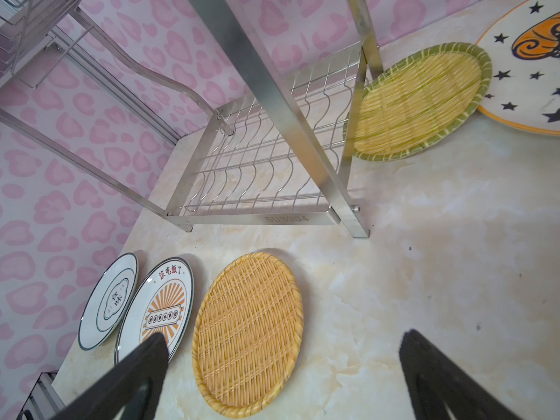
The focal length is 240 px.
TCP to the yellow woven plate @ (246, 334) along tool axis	145 mm
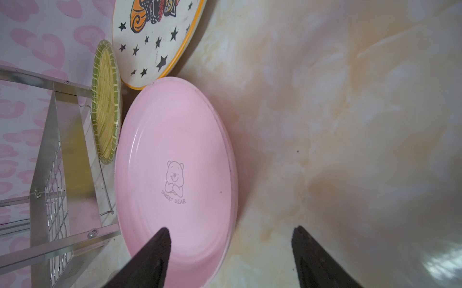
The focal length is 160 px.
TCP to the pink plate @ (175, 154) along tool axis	93 mm
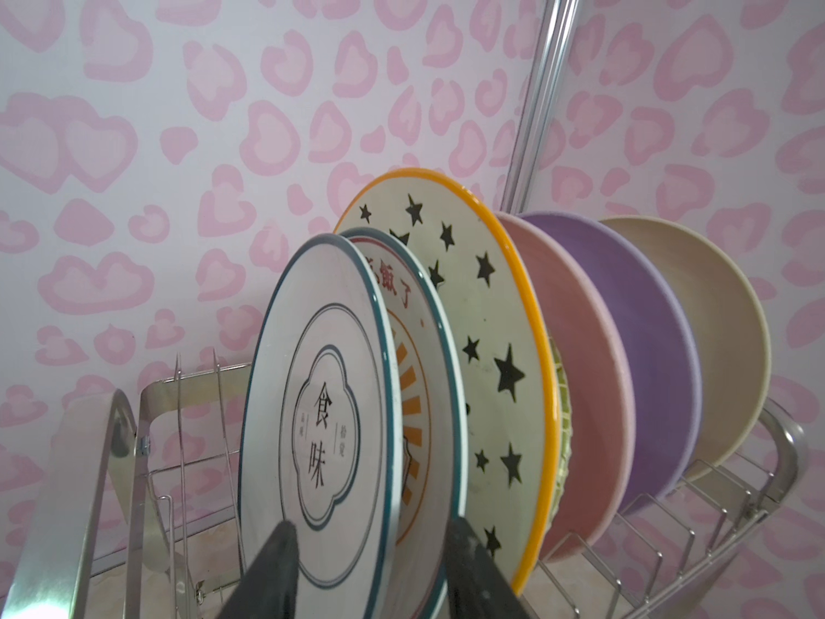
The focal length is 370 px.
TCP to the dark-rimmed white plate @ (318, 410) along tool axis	85 mm
